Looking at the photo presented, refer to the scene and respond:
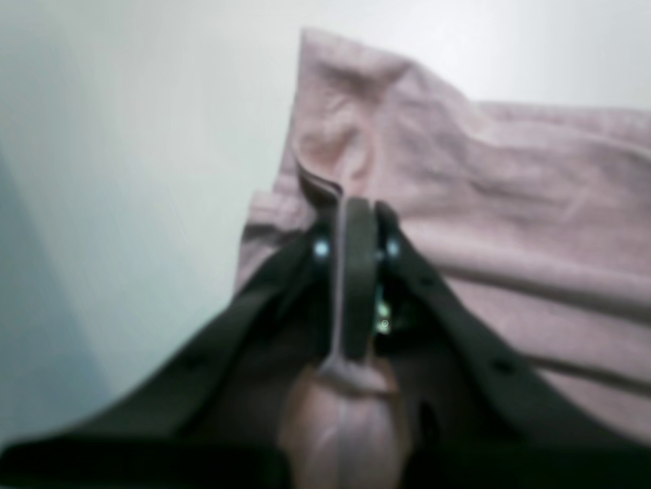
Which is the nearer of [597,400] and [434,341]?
[434,341]

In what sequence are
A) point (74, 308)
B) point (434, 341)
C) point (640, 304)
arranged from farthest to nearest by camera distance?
point (74, 308) > point (640, 304) > point (434, 341)

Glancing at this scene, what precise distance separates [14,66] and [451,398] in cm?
20.3

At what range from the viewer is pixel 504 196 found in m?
0.12

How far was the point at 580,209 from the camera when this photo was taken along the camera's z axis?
4.53 inches

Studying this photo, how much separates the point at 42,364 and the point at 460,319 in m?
0.17

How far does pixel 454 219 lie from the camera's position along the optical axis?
0.12 m

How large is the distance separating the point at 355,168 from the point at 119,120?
9.2 cm

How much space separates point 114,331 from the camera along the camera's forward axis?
148 mm

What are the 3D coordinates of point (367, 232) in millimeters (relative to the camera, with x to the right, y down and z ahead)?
(12, -3, 100)

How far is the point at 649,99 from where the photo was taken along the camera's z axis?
11.6 cm

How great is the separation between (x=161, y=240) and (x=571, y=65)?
15.7 centimetres

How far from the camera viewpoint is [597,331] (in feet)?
0.38

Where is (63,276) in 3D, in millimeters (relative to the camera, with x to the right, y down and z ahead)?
(-105, 13, 154)

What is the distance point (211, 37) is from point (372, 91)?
63mm

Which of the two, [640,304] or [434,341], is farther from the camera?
[640,304]

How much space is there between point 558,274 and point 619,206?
29 millimetres

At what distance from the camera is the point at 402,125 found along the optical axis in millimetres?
124

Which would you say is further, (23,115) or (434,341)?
(23,115)

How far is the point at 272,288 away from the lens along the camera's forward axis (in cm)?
8.5

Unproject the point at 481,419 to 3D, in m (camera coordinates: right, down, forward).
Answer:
(0.026, 0.029, 0.059)

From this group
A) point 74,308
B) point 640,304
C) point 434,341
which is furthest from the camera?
point 74,308

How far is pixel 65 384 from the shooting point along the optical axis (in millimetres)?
156
